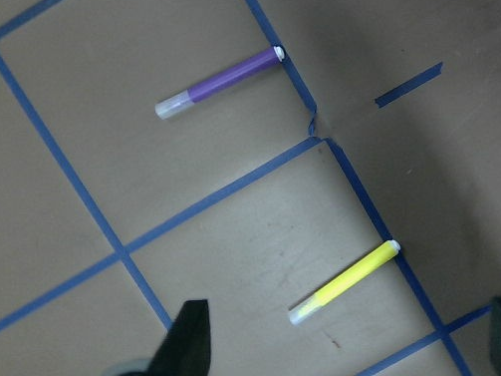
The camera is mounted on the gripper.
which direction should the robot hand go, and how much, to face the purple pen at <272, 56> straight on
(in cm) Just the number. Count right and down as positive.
(-5.4, -10.6)
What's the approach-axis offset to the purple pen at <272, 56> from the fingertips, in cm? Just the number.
28.7
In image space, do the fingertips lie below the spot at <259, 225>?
yes
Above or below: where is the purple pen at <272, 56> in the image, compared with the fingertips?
above
